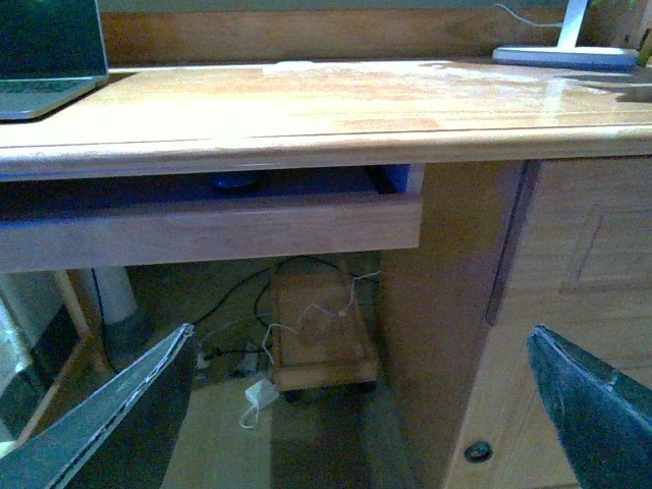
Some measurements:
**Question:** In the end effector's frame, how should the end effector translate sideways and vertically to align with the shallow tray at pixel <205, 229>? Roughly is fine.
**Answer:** left: 113 mm, down: 90 mm

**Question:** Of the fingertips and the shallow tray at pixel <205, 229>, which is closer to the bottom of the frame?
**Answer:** the fingertips

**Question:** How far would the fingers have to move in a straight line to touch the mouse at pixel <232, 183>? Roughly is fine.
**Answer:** about 278 mm

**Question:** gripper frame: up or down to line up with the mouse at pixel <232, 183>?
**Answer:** down

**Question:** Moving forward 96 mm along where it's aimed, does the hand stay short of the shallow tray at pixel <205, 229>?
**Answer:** yes

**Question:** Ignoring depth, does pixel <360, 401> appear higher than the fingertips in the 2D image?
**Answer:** no

